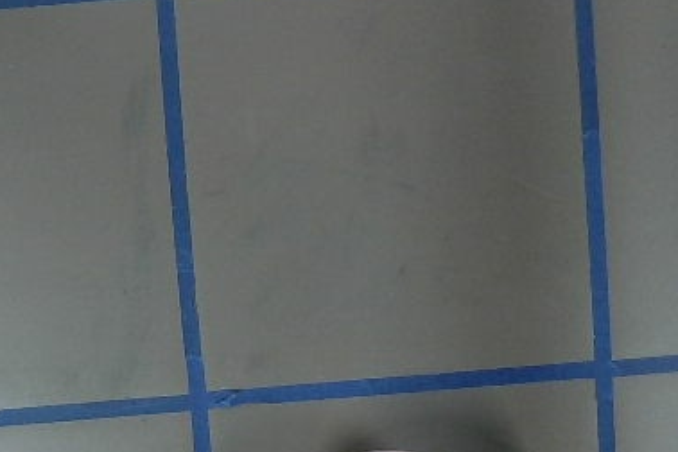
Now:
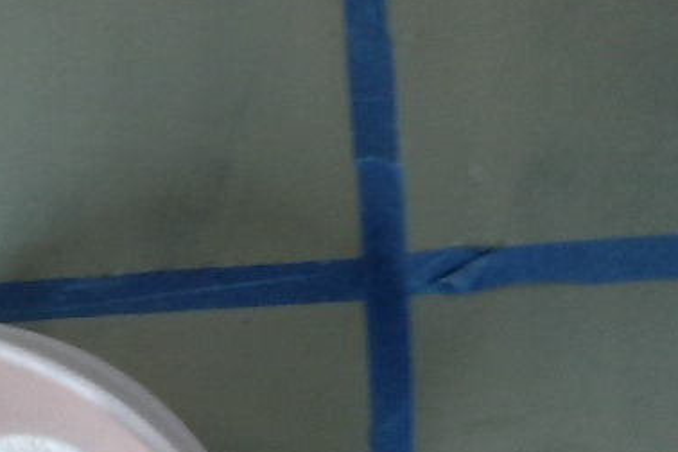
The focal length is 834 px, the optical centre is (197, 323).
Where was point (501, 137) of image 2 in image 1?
[240, 347]
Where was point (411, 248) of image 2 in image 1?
[209, 389]
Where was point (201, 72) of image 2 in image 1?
[126, 323]
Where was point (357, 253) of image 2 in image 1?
[188, 392]
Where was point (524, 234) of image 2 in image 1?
[251, 383]
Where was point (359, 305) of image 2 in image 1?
[190, 413]
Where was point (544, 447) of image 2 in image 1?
out of view
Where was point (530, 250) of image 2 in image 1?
[254, 390]
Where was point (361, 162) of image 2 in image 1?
[188, 357]
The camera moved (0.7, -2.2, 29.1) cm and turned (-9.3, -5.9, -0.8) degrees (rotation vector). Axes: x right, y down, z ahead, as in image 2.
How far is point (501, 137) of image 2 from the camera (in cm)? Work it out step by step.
Same point in image 1: (240, 347)
Lens distortion: small
Corrected for the turn = (240, 347) rotated by (9.3, 5.9, 0.8) degrees = (328, 212)
Parallax in x = 328 − 501 = -173 px
Pixels from centre = 328 − 197 = 131 px
Depth = (focal length × move right − pixels from centre × move ahead) ÷ parallax = (834 × 0.7 − 131 × 29.1) ÷ (-173) = (583.8 − 3812.1) ÷ (-173) = -3228.3 ÷ (-173) = 18.7 cm
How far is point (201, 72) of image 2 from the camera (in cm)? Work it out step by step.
Same point in image 1: (126, 323)
Lens distortion: small
Corrected for the turn = (126, 323) rotated by (9.3, 5.9, 0.8) degrees = (213, 186)
Parallax in y = 186 − 72 = 114 px
Pixels from centre = 186 − 323 = -137 px
Depth = (focal length × move down − pixels from centre × move ahead) ÷ parallax = (834 × (-2.2) − (-137) × 29.1) ÷ 114 = (-1834.8 − (-3986.7)) ÷ 114 = 2151.9 ÷ 114 = 18.9 cm
